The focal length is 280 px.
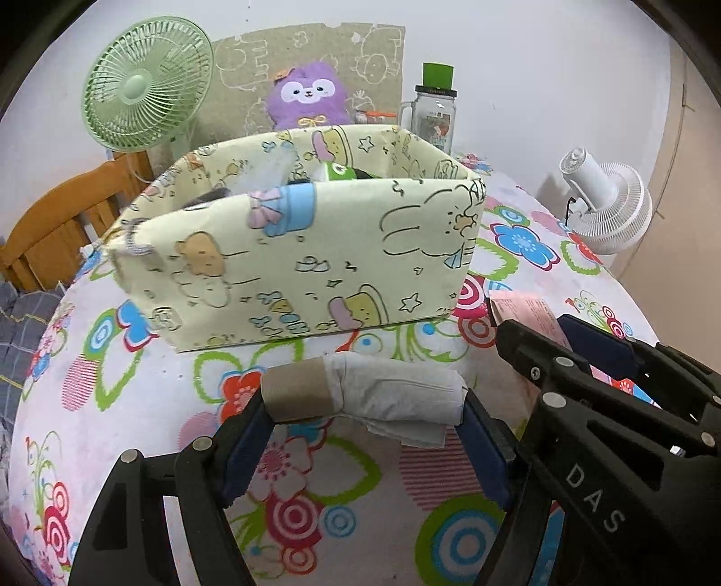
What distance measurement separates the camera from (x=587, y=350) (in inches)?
4.24

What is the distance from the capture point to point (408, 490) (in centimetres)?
11.3

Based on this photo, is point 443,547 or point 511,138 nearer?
point 443,547

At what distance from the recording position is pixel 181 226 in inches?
3.63

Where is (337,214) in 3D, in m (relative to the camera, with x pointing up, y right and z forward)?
(0.041, -0.011, 0.107)

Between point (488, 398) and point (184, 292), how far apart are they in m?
0.176

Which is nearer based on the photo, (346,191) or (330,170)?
(346,191)

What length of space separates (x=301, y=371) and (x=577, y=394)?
0.100 meters

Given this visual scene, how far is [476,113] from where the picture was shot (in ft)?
1.544

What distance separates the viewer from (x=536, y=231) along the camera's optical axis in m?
0.279

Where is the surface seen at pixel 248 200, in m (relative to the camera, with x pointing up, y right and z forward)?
(0.045, -0.045, 0.096)

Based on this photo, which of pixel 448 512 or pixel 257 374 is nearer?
pixel 448 512

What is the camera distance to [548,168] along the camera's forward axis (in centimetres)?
58.3

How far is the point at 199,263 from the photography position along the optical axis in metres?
0.106

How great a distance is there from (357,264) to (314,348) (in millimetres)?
65

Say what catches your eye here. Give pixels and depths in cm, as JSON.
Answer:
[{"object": "nearly spent tissue roll", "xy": [365, 396], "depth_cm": 10.7}]

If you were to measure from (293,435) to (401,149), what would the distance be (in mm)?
221

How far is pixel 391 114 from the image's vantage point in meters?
0.386
